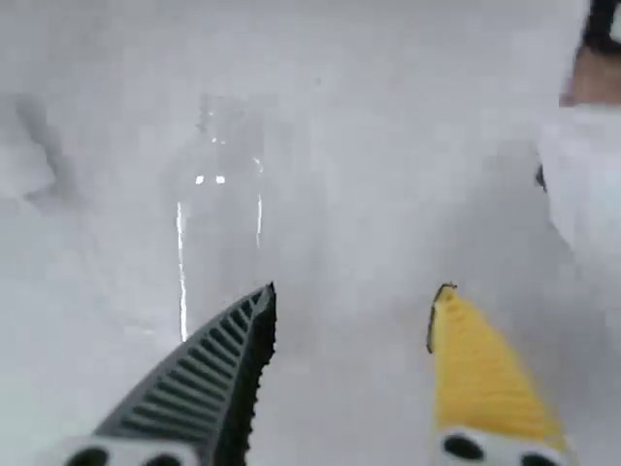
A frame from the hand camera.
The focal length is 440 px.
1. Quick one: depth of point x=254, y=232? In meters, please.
0.202 m.
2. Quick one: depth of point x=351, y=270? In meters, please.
0.202 m.
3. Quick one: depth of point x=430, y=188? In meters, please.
0.177 m.
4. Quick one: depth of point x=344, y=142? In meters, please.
0.175 m.
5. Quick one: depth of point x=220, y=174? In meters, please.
0.192 m.
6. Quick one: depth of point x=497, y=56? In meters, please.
0.151 m.
